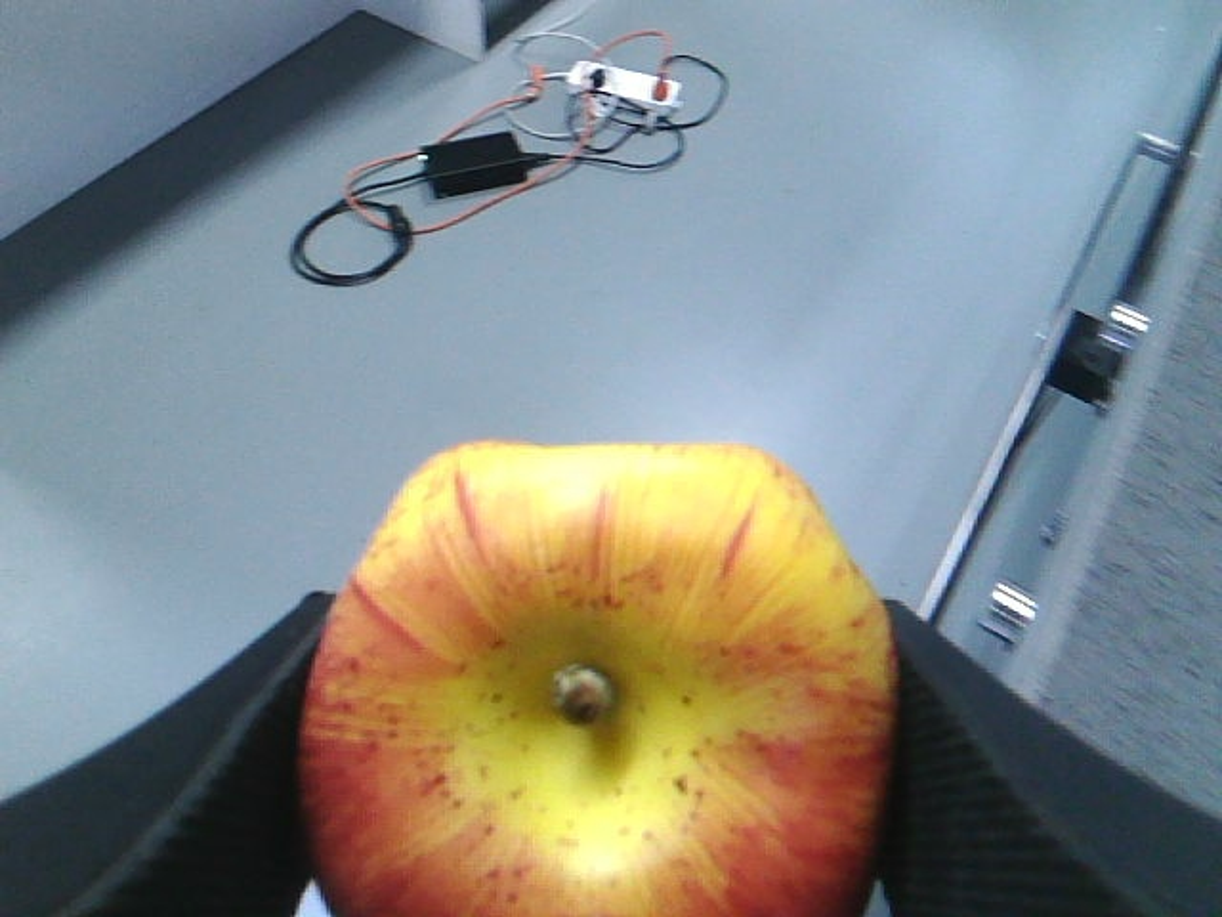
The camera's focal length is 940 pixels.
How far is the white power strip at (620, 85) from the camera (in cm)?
189.6
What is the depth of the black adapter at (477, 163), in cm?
166.4
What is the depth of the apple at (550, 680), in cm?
9.5
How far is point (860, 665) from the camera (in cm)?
9.5
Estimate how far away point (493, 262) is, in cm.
160.3
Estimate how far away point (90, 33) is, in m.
1.532
